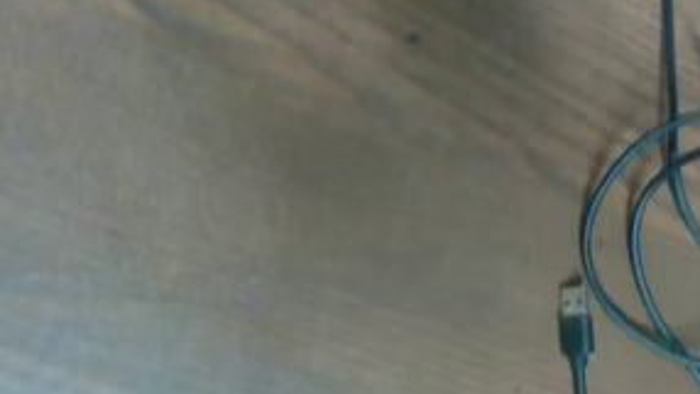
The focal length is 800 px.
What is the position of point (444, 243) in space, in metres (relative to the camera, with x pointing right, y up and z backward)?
(0.041, -0.020, -0.339)

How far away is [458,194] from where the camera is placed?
34.4 centimetres

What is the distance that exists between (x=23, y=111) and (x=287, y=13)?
105mm

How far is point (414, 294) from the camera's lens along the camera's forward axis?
33.3 cm

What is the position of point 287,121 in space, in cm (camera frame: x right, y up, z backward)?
(-2.4, 3.1, -33.5)

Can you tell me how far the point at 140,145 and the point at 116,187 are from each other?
0.018 m

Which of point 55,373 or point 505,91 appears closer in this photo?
point 55,373

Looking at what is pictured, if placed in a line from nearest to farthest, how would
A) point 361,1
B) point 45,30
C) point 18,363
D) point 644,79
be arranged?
point 18,363 < point 45,30 < point 361,1 < point 644,79

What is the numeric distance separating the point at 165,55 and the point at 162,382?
12.5 centimetres

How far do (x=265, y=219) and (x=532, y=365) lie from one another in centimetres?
12.8

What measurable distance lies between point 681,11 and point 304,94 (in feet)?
0.660

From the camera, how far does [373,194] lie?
0.337m

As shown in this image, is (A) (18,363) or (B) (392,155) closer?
(A) (18,363)

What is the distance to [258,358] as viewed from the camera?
1.040ft

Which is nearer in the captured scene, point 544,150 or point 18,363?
point 18,363

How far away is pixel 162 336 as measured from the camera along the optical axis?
31.2 centimetres

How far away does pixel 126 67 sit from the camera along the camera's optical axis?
1.073 ft

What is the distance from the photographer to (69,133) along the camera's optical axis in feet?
1.047

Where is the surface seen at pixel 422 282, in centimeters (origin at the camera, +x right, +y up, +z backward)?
(3.1, -3.6, -33.4)

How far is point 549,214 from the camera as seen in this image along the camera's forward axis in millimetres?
351

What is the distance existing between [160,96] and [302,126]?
2.15 inches

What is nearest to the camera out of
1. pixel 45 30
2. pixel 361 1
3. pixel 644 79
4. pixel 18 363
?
pixel 18 363

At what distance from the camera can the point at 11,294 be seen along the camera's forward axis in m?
0.306
